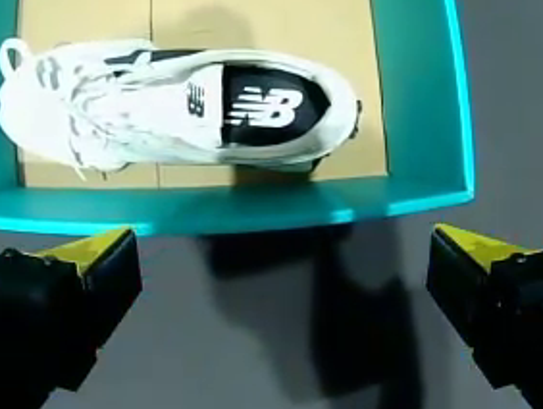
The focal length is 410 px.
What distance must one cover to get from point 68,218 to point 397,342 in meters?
0.341

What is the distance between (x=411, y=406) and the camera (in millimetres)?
429

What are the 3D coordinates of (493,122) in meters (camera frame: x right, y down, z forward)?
(0.238, -0.075, 0.386)

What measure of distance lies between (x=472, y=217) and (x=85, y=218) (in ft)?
1.188

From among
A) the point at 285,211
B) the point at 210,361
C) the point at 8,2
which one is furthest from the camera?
the point at 210,361

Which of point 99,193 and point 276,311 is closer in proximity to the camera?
point 99,193

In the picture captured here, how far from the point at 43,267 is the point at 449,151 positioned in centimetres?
24.8

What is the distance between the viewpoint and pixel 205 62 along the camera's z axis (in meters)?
0.247

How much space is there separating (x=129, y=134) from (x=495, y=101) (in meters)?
0.363

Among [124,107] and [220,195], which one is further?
[220,195]

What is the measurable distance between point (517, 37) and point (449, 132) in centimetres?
24.3

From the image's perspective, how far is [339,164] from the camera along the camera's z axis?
0.367m

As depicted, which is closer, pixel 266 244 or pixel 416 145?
pixel 416 145

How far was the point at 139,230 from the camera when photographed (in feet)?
0.733

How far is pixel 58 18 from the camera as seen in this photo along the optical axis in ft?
1.047

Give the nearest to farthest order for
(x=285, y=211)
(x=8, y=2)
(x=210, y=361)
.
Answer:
(x=285, y=211) → (x=8, y=2) → (x=210, y=361)

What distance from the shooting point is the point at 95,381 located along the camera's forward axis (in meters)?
0.388

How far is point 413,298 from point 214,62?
0.307 m

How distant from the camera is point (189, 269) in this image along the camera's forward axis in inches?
14.80

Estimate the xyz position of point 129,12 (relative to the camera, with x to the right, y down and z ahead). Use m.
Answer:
(-0.132, -0.168, 0.326)

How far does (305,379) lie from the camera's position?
1.334ft

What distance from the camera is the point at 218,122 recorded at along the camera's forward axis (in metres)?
0.245

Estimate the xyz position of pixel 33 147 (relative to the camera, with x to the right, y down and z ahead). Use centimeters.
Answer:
(-19.1, -3.4, 28.7)
